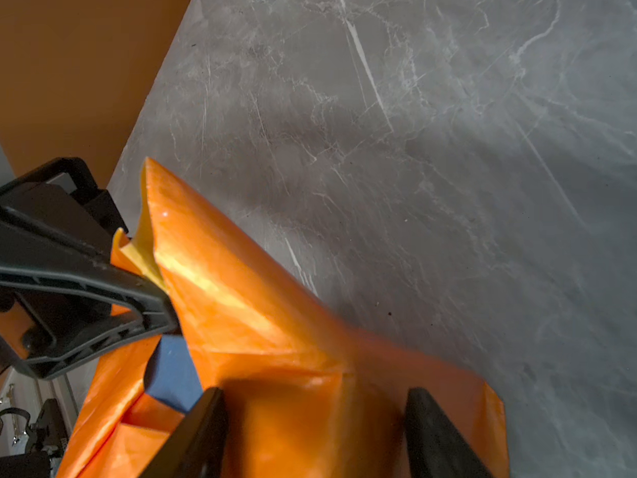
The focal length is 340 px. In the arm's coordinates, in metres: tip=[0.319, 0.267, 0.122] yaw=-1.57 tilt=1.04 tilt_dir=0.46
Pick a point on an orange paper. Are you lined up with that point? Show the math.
Orange paper: at (313, 380)
Where the gripper would land if lowered straight down: (317, 407)
Offset right in the picture ≈ 0.010 m
Offset up in the picture ≈ 0.006 m
Picture right, in the arm's axes = (cos(yaw), sin(yaw)) = (cos(-1.57), sin(-1.57)) = (0.001, -1.000)
Picture up, in the arm's axes = (-sin(yaw), cos(yaw)) = (1.000, 0.001)
Move = offset right · picture right + offset up · picture up = 0.010 · (0.001, -1.000) + 0.006 · (1.000, 0.001) = (0.006, -0.010) m
New position = tip + move = (0.319, 0.267) + (0.006, -0.010) = (0.325, 0.257) m
Distance to move = √(0.006² + (-0.010)²) = 0.012 m
Lined up (within 0.02 m)? 0.012 < 0.02, so yes
